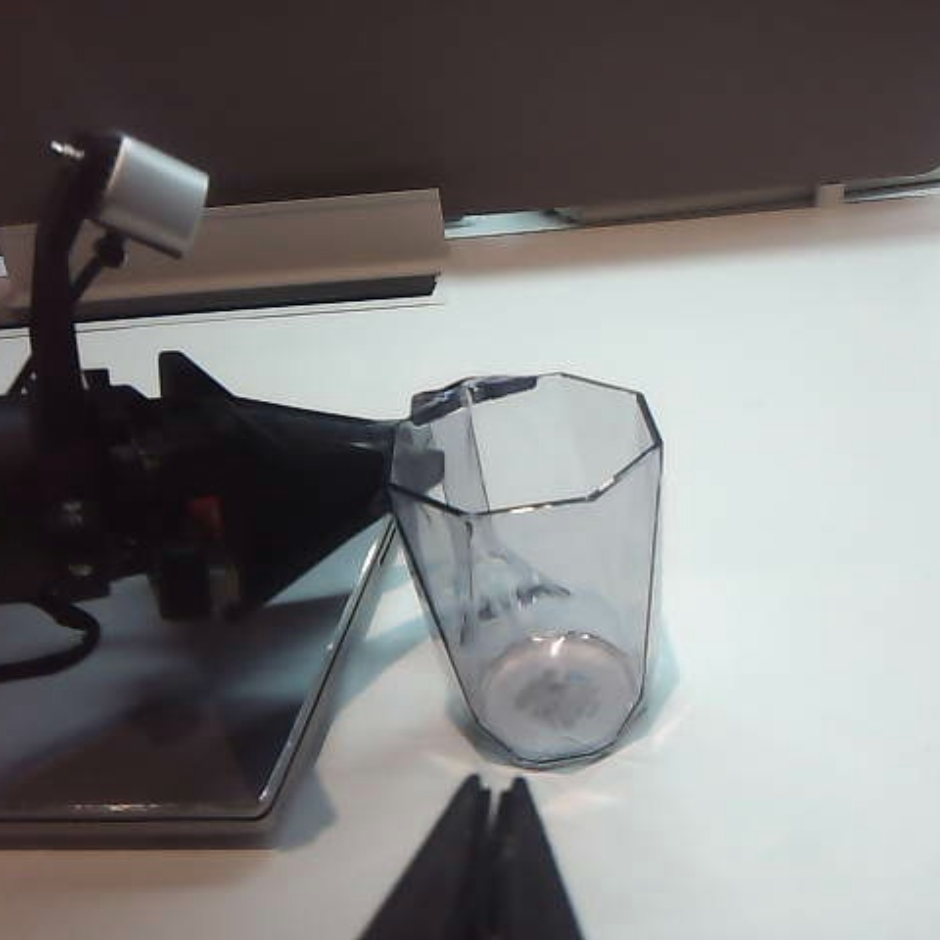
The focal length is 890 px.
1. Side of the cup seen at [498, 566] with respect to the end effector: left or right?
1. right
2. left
2
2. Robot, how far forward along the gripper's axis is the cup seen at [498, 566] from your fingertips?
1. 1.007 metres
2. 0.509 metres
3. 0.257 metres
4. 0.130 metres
4
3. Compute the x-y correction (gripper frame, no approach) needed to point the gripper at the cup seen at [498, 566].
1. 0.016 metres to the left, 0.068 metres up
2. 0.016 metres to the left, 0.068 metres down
2
